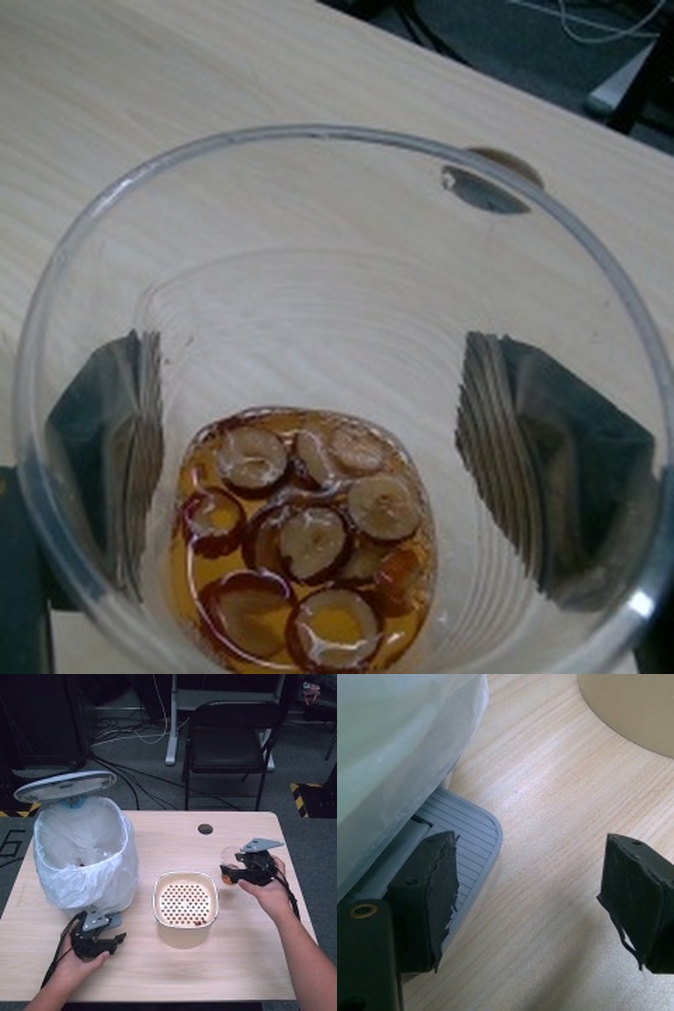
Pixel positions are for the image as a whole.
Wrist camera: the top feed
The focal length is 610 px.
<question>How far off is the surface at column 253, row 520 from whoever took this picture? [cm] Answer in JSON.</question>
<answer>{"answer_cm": 9.3}</answer>
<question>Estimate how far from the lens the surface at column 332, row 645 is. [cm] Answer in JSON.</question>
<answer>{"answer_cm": 8.5}</answer>
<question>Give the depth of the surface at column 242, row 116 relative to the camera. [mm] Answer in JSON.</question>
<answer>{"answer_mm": 320}</answer>
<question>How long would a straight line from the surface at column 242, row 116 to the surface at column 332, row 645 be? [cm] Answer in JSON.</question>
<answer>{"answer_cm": 28.8}</answer>
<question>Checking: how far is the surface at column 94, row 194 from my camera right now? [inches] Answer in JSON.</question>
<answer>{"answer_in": 10.6}</answer>
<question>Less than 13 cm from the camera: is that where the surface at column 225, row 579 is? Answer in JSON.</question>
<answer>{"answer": true}</answer>
